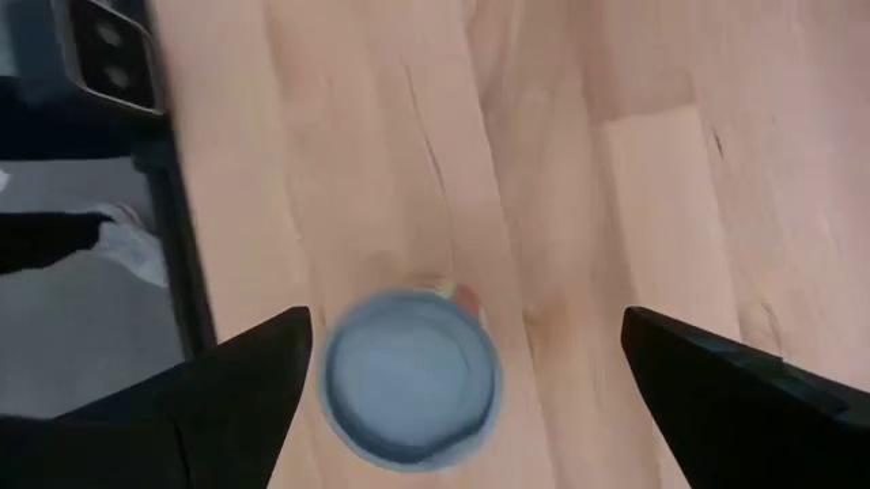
- the can left-right relation to gripper: left
- depth at the can: 15 cm
- in-hand camera vertical offset from the gripper's centerline to the can: 4 cm down
